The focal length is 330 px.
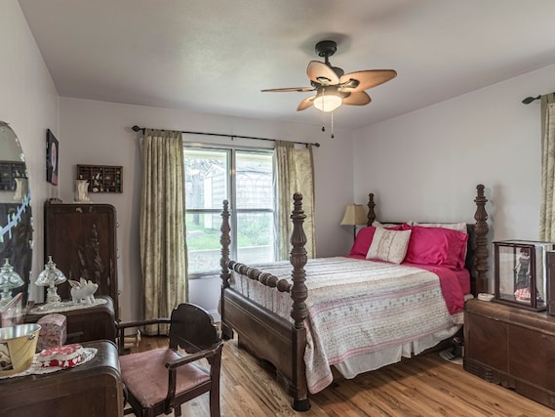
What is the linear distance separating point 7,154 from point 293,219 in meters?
1.69

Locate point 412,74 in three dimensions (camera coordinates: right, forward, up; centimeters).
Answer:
(122, 307, 122)

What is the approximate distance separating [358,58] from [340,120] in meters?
1.97

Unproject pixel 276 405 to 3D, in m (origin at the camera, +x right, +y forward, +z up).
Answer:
(-0.01, 2.40, -1.42)

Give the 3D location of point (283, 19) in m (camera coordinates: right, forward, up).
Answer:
(0.04, 2.09, 1.19)

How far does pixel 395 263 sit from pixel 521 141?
1.66 m

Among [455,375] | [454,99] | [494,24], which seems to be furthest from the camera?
[454,99]

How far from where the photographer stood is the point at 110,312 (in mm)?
1941

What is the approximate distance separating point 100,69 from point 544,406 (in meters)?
4.30

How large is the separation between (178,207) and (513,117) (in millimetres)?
3580

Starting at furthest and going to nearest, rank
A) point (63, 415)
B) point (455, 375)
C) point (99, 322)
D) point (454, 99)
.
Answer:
point (454, 99) > point (455, 375) > point (99, 322) > point (63, 415)

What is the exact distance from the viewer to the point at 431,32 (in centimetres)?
234

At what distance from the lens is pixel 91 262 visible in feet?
9.11

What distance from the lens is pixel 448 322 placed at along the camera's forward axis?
3.13 meters

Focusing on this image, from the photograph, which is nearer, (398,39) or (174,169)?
(398,39)

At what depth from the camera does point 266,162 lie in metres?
4.63

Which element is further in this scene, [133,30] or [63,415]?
[133,30]

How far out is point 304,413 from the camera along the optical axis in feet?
7.59

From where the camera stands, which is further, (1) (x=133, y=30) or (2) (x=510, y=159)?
(2) (x=510, y=159)

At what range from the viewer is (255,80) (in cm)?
311

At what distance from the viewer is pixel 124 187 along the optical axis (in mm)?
3747

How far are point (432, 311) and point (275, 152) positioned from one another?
8.75ft

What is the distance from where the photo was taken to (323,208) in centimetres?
498
